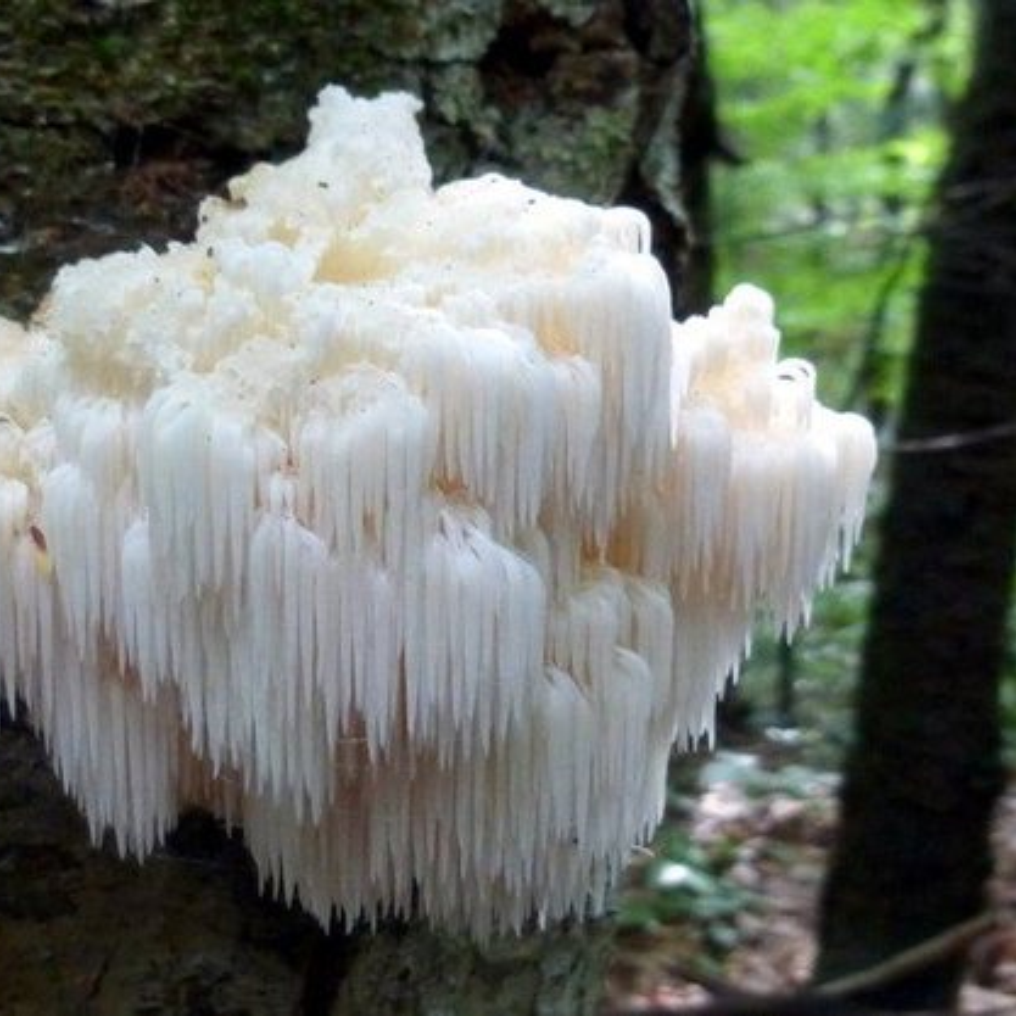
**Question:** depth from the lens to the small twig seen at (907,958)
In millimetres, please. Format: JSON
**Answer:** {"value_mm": 2130}

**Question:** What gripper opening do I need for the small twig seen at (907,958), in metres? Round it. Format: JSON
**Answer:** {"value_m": 0.02}

